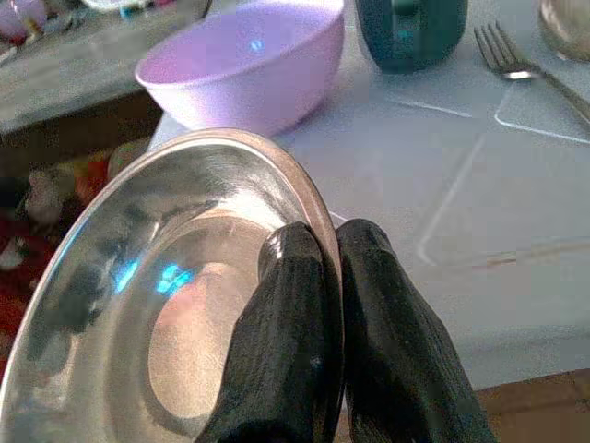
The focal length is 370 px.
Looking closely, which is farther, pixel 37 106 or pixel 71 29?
pixel 71 29

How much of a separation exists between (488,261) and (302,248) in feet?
0.319

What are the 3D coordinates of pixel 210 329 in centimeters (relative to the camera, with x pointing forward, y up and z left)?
(13.8, -4.3, 3.1)

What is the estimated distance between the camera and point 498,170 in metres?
0.175

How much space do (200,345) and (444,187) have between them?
12.9 centimetres

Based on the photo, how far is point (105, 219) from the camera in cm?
16.3

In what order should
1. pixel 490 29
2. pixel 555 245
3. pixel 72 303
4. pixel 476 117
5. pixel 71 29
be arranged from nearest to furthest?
pixel 555 245, pixel 72 303, pixel 476 117, pixel 490 29, pixel 71 29

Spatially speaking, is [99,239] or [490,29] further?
[490,29]

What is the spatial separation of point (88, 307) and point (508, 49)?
0.290 meters

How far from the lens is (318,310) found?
6.4 cm

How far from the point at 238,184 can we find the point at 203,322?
0.055 m

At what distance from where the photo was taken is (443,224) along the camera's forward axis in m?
0.161

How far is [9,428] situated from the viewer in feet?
0.465

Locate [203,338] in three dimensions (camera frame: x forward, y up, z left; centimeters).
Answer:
(13.9, -4.6, 3.4)

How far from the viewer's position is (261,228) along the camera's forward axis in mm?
139

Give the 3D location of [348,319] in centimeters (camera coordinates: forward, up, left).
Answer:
(6.6, -1.9, -1.0)

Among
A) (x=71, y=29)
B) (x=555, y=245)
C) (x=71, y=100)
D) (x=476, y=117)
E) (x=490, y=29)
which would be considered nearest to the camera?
(x=555, y=245)

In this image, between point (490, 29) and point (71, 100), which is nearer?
point (490, 29)

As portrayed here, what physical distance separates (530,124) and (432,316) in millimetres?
176

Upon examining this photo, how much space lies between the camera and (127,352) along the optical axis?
158 millimetres

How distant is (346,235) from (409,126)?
15.3cm

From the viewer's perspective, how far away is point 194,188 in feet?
0.513

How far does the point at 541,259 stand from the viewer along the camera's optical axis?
0.449ft
